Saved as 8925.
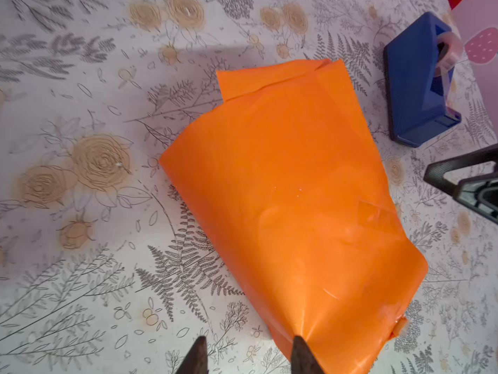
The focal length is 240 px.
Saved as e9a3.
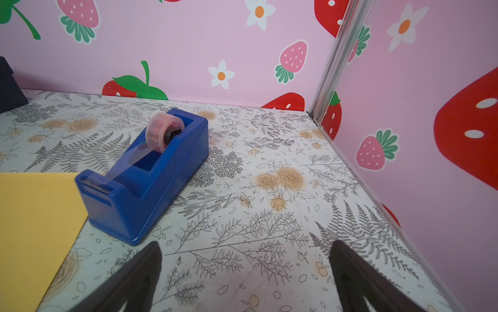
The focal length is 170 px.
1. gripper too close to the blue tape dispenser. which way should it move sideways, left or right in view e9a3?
right
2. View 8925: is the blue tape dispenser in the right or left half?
right
